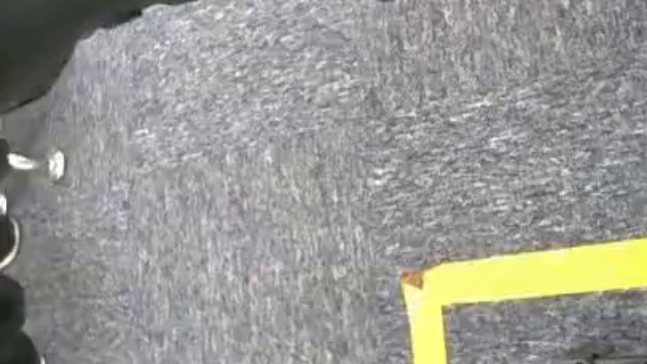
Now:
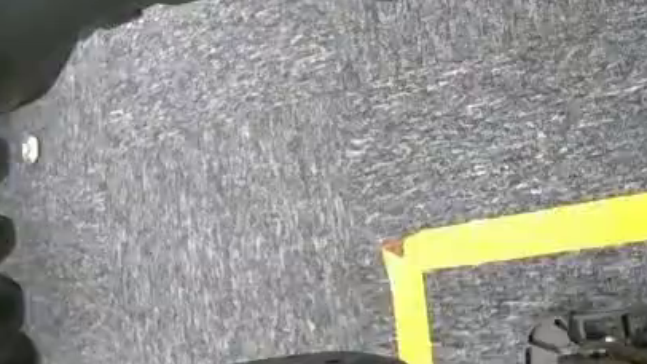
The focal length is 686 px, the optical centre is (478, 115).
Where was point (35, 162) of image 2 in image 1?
[61, 177]
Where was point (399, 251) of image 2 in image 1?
[418, 283]
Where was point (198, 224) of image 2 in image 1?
[218, 247]
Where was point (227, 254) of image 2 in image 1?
[246, 279]
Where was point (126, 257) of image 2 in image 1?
[146, 277]
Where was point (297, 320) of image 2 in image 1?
[314, 348]
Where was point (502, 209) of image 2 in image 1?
[524, 246]
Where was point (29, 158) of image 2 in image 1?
[55, 174]
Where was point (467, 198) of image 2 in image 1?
[489, 233]
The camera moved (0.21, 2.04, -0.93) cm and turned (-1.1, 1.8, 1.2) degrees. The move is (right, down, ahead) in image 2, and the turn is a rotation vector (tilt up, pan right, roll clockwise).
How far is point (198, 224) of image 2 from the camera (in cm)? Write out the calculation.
In image 1: (218, 247)
Lens distortion: small
Without the rotation = (218, 247) rotated by (1.1, -1.8, -1.2) degrees = (197, 241)
Parallax in y = 241 - 224 = 17 px
Pixels from centre = 241 - 115 = 126 px
Depth = (focal length × move down - pixels from centre × move ahead) / parallax = (686 × 2.04 - 126 × (-0.93)) / 17 = (1399.44 - (-117.18)) / 17 = 1516.62 / 17 = 89.2 cm
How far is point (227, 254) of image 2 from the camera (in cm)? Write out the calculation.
In image 1: (246, 279)
Lens distortion: small
Without the rotation = (246, 279) rotated by (1.1, -1.8, -1.2) degrees = (226, 272)
Parallax in y = 272 - 254 = 18 px
Pixels from centre = 272 - 115 = 157 px
Depth = (focal length × move down - pixels from centre × move ahead) / parallax = (686 × 2.04 - 157 × (-0.93)) / 18 = (1399.44 - (-146.01)) / 18 = 1545.45 / 18 = 85.9 cm
